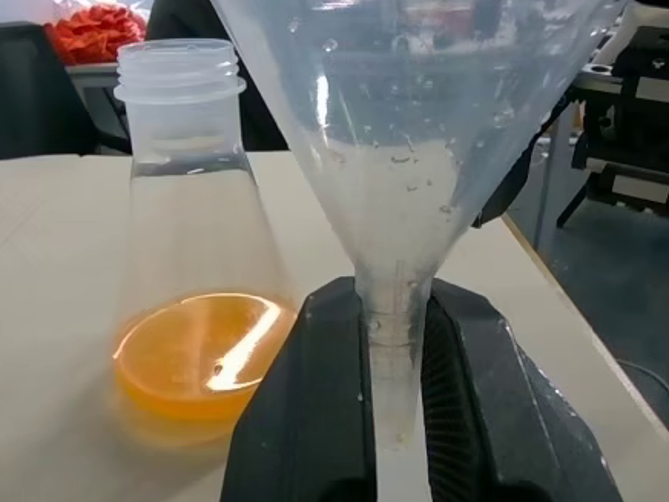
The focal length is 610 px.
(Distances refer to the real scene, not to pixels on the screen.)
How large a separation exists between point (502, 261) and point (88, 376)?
26.8cm

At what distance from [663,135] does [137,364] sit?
0.240 meters

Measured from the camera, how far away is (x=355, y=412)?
0.064 m

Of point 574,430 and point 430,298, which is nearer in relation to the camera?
point 574,430

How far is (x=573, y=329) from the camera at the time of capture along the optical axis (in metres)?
0.349

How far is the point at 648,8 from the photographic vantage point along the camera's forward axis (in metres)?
0.187

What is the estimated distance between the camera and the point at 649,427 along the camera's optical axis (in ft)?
0.932

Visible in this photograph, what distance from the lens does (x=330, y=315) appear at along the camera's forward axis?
0.080 meters

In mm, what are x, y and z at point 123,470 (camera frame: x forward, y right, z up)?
(250, -87, -91)

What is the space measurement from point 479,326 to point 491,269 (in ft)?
1.112

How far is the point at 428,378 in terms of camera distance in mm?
83

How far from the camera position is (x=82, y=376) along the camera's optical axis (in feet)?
0.983

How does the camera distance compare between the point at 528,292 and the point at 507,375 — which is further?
the point at 528,292

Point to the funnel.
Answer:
(422, 77)

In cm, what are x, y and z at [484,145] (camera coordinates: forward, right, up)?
(7.8, 1.9, 1.4)

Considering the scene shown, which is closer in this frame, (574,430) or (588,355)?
(574,430)

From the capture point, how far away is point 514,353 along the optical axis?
7.1cm
